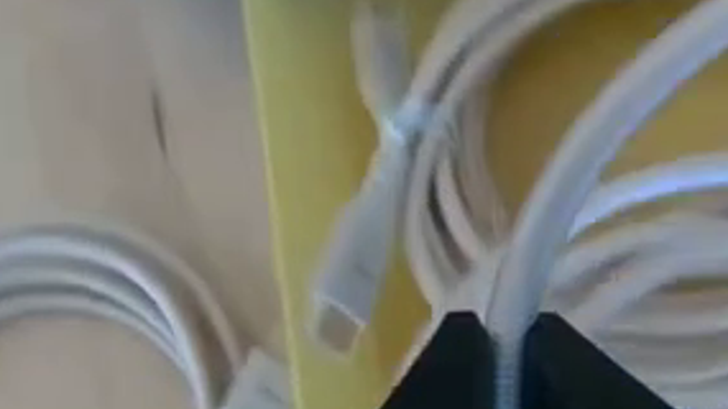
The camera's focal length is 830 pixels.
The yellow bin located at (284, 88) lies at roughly 220 mm from the camera.
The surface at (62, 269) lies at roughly 292 mm from the camera.
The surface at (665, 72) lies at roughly 103 mm from the camera.
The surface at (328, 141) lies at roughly 226 mm from the camera.
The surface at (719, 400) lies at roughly 185 mm from the camera.
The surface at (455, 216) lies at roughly 215 mm from the camera.
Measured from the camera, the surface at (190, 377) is 264 mm away.
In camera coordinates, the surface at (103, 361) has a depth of 281 mm.
